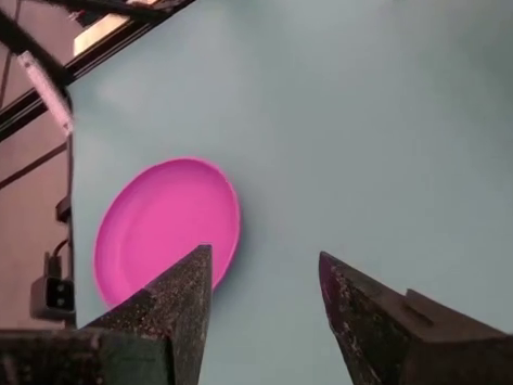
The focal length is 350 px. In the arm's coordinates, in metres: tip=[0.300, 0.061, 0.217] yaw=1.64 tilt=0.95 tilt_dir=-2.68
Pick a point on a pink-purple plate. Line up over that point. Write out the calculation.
Pink-purple plate: at (167, 227)
Spot straight below the gripper: (371, 337)
Gap right in the image ≈ -0.209 m
Gap up in the image ≈ 0.134 m
Image right, in the arm's axes = (cos(yaw), sin(yaw)) = (cos(1.64), sin(1.64)) = (-0.069, 0.998)
Image up, in the arm's axes = (-sin(yaw), cos(yaw)) = (-0.998, -0.069)
Move = gap right · image right + gap up · image up = -0.209 · (-0.069, 0.998) + 0.134 · (-0.998, -0.069) = (-0.119, -0.218) m
Goal = tip + move = (0.300, 0.061) + (-0.119, -0.218) = (0.181, -0.157) m
Length of the move = √((-0.119)² + (-0.218)²) = 0.248 m
Lined up before moving (within 0.02 m)? 0.248 ≥ 0.02, so no
